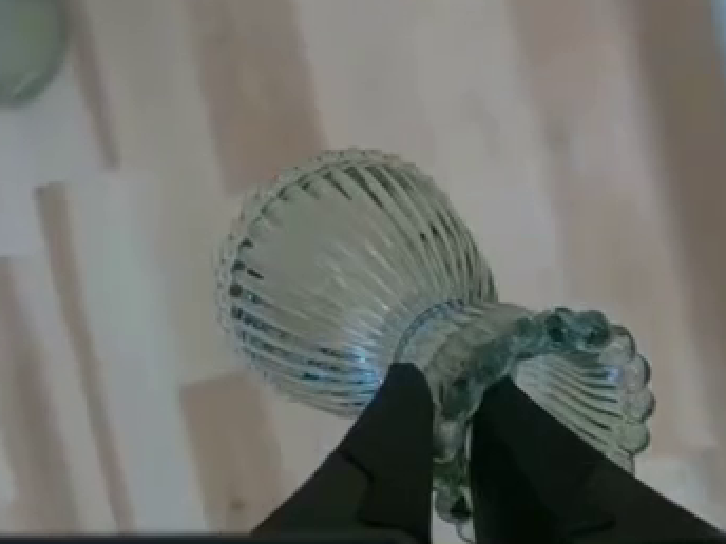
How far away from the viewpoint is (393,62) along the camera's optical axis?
0.289 meters

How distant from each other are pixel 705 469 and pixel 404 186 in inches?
8.55

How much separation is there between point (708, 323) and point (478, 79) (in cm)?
13.8

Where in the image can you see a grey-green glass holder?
(364, 287)

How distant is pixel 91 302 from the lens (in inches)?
12.22

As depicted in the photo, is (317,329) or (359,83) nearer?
(317,329)

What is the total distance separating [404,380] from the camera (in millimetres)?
99

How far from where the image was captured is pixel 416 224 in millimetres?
137

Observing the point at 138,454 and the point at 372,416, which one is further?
the point at 138,454

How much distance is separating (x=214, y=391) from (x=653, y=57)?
231mm

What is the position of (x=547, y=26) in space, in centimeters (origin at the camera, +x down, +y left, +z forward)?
(-10.0, -7.6, 28.0)

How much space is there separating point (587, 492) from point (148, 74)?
284 mm

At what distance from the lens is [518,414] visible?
0.086m

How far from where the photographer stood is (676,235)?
0.277m

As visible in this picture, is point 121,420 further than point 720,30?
Yes

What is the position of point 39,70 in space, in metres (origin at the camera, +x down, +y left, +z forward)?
(-0.088, 0.141, 0.304)

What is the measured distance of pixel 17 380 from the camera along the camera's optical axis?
12.47 inches

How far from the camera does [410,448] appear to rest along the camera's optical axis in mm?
75
